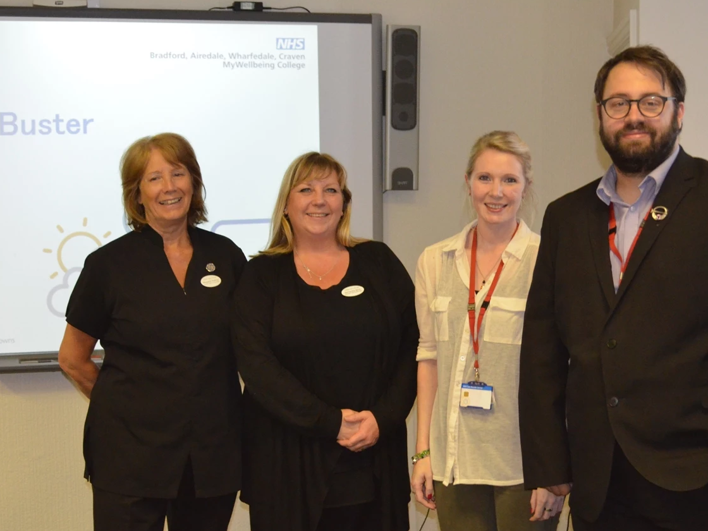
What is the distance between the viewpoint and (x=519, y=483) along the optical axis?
1.95 meters

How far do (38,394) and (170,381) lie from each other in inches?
55.6

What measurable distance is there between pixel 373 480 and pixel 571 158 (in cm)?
204

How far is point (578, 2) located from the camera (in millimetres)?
3518

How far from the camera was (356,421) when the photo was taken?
2.06m

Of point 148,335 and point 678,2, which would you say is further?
point 678,2

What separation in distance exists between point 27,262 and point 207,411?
4.73ft

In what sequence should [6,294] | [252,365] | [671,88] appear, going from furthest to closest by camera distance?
1. [6,294]
2. [252,365]
3. [671,88]

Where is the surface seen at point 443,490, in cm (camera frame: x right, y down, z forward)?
(23, 59, 203)

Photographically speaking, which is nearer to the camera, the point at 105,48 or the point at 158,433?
the point at 158,433

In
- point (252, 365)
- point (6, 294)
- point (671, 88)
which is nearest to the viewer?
point (671, 88)

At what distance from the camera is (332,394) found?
2085 millimetres

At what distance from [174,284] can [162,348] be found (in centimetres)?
18

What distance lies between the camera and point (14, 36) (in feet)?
10.1

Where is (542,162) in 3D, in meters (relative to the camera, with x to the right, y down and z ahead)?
(0.86, -0.47, 3.56)

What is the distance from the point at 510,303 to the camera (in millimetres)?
1981

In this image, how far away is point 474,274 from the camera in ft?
6.76

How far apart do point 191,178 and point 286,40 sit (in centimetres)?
129

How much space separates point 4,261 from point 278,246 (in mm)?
1487

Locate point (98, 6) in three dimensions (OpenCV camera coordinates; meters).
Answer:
(-1.07, -1.08, 3.19)

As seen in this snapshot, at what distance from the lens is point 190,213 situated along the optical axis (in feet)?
7.54

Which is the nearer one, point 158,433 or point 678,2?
point 158,433

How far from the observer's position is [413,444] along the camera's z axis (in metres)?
3.49
